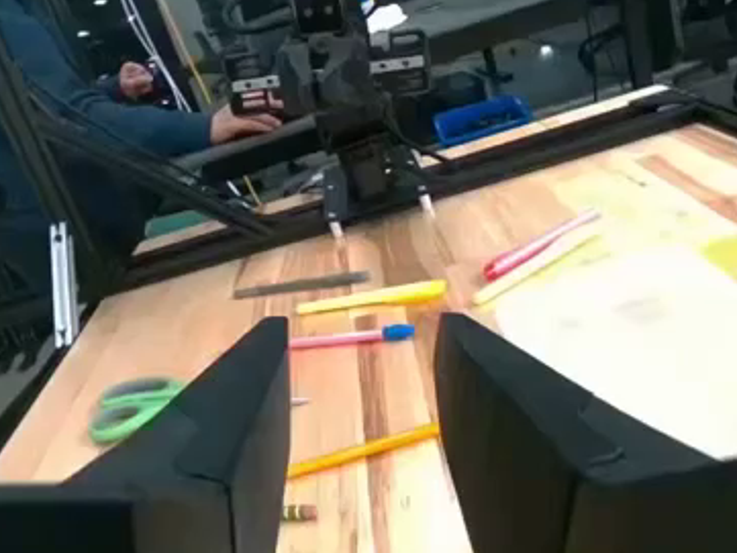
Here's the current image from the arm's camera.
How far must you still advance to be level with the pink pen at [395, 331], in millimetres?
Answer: ~361 millimetres
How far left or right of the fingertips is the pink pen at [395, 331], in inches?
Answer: 2.6 inches to the right
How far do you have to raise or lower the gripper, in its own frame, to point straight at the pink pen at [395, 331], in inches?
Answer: 8.0 inches down
